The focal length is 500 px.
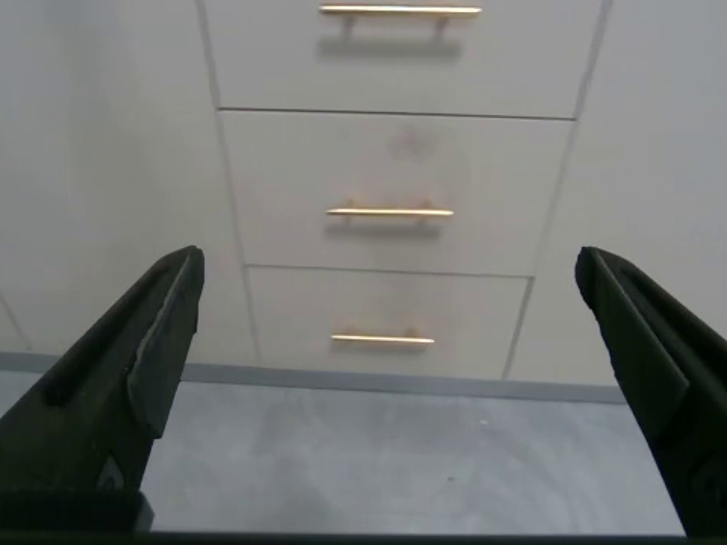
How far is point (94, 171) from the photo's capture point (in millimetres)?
633

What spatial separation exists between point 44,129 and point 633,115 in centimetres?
69.7

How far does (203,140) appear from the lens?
1.958ft

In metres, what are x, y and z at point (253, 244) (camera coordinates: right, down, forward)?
(-0.150, -0.038, 0.685)

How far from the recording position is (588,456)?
2.640 feet

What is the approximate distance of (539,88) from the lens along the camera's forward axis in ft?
1.773

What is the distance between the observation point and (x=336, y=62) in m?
0.534

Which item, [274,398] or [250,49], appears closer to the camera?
[250,49]

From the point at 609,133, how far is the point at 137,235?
620mm

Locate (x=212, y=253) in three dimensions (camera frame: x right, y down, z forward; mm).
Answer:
(-213, -27, 704)

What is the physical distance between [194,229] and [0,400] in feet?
1.894

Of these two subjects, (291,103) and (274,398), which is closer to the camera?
(291,103)

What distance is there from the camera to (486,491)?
76.1cm

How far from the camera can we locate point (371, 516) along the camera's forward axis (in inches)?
28.87

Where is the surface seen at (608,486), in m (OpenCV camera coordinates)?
(0.379, 0.331, 0.762)

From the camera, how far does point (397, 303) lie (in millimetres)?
734

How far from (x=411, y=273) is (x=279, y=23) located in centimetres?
35.5

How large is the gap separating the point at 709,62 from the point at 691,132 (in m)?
0.076

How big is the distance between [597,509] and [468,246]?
44.6 centimetres

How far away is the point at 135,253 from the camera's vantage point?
710 mm
